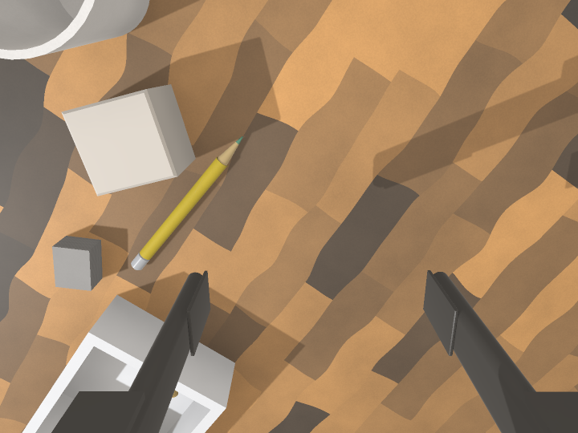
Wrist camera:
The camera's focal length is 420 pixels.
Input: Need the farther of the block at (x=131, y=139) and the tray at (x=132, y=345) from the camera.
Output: the tray
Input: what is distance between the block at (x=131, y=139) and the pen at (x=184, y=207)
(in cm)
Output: ~5.7 centimetres
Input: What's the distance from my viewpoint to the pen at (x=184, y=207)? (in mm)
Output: ~240 millimetres
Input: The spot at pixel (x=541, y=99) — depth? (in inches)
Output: ~8.8 inches
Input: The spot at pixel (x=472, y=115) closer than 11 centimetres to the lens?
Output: no
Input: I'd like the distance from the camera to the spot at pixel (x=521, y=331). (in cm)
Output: ~27.5 centimetres
